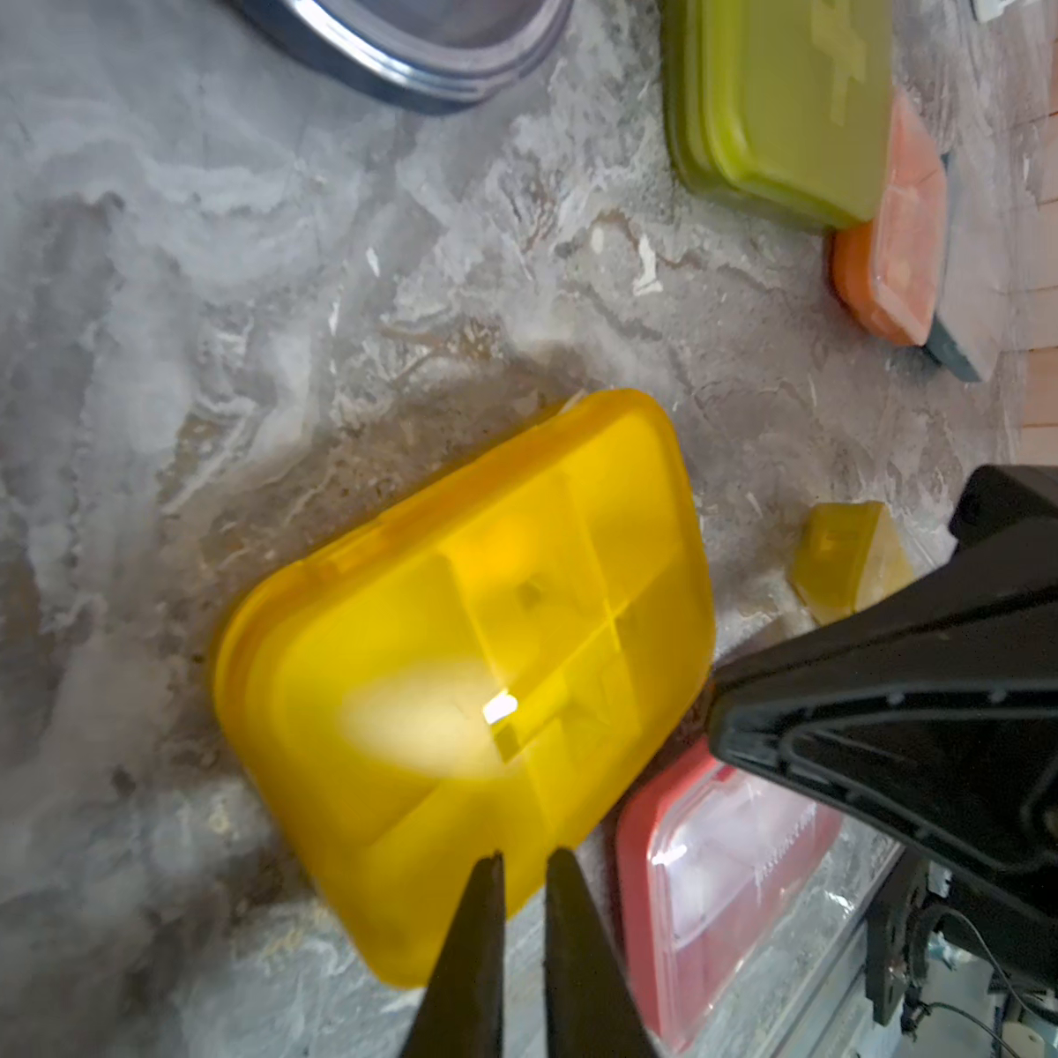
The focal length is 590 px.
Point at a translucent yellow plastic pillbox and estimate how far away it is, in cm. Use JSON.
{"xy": [460, 674], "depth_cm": 9.6}
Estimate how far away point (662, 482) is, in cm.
12.6
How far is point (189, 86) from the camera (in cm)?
8.0
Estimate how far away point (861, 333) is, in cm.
24.2
